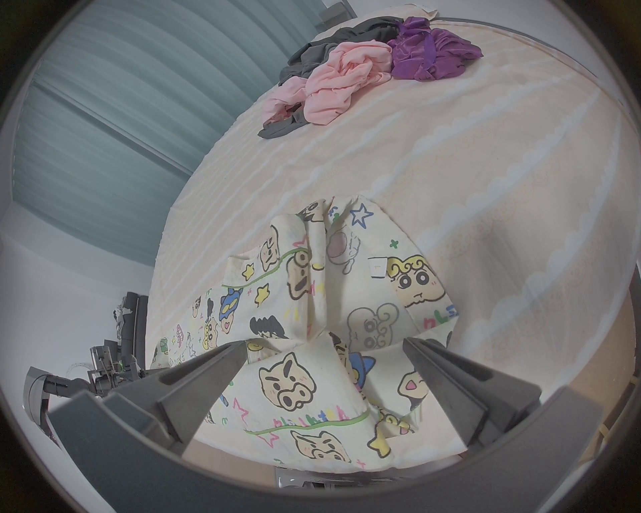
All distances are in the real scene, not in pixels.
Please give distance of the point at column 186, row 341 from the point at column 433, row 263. 43.8 cm.
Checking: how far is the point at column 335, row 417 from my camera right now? 8.6 cm.
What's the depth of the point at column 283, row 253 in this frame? 13.7 cm.
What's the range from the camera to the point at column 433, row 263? 11.5 cm.
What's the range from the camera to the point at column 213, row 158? 70.9 cm.
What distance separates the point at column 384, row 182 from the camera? 15.8 cm.
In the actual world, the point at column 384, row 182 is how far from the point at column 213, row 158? 91.1 cm.
